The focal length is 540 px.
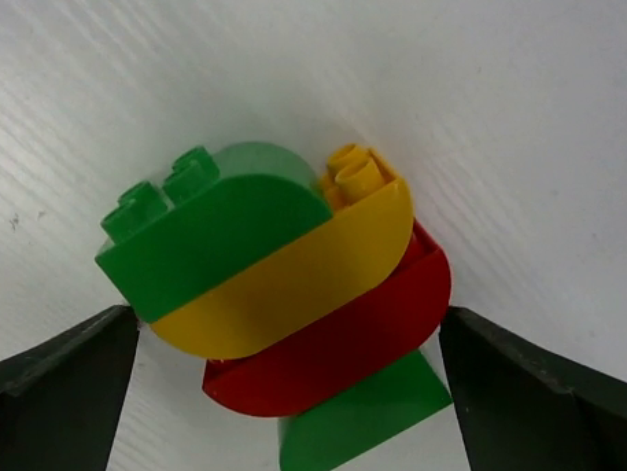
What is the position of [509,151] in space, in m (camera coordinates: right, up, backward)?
(0.051, 0.022, -0.143)

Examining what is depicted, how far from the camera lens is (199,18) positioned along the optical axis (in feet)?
0.405

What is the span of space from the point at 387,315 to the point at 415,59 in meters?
0.062

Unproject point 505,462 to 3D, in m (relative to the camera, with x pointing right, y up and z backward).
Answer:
(0.037, -0.044, -0.106)

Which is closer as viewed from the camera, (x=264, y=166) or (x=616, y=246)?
(x=264, y=166)

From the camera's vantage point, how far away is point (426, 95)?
0.136 meters

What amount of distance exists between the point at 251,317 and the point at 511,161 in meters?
0.080

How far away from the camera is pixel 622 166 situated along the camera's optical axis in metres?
0.148

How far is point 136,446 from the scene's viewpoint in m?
0.166

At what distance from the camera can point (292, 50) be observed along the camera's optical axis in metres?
0.128

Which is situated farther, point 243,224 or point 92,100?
point 92,100

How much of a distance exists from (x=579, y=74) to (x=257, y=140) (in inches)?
3.23

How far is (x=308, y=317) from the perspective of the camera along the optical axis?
0.389 ft

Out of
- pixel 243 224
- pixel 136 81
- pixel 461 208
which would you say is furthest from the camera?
pixel 461 208

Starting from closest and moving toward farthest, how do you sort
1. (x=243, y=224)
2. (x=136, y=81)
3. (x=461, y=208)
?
1. (x=243, y=224)
2. (x=136, y=81)
3. (x=461, y=208)

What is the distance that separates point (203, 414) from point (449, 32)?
12.7cm

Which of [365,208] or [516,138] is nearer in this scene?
[365,208]

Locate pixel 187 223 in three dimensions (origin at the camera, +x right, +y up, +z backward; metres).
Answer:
(-0.025, 0.002, -0.105)

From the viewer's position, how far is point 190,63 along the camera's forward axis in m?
0.127

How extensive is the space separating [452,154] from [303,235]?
0.177 feet

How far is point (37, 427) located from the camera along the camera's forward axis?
9.2 centimetres

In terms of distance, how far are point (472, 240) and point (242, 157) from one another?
0.071 m

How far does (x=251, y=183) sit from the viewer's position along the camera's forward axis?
4.11 inches
